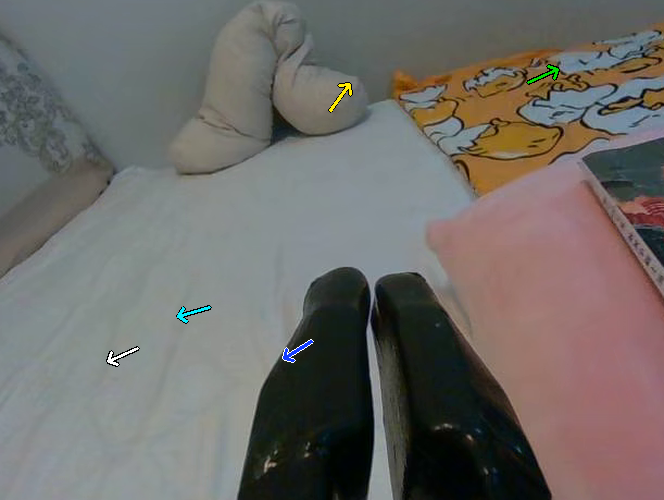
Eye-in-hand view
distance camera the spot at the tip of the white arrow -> Its depth is about 47.3cm.
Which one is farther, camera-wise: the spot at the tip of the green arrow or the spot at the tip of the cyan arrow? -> The spot at the tip of the green arrow is further.
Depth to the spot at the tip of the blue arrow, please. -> Its depth is about 7.3cm.
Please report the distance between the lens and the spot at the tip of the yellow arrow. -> 94.7cm.
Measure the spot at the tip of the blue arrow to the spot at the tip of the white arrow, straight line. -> Straight line: 47.4cm.
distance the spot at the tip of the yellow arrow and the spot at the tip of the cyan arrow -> Somewhere around 65.1cm.
